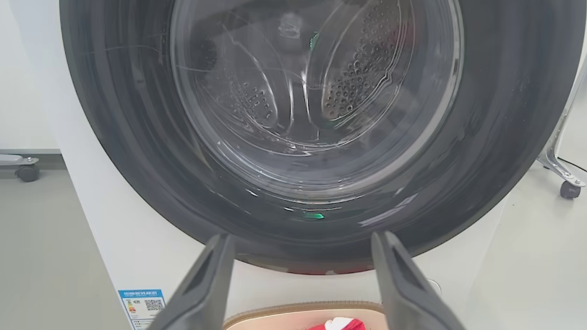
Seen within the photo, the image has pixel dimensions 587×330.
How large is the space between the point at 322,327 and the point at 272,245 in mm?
144

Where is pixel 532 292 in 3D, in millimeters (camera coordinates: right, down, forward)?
(586, 312, 820)

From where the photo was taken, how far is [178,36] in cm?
39.3

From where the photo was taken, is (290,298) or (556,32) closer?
(556,32)

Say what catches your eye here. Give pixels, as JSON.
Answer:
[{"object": "perforated steel drum", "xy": [355, 73]}]

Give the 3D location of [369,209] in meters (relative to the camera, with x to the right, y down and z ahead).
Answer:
(0.095, 0.056, 0.437)

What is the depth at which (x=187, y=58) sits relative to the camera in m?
0.406

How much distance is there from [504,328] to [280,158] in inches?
25.04

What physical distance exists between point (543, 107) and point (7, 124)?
48.55 inches

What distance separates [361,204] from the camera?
439mm

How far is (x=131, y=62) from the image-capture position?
1.244 ft

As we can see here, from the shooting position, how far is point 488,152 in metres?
0.374

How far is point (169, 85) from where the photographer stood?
0.407m

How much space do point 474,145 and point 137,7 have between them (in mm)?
373

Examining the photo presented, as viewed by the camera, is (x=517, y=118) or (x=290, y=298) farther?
(x=290, y=298)

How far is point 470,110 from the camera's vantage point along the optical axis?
0.376 m

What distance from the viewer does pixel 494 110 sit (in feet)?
1.191
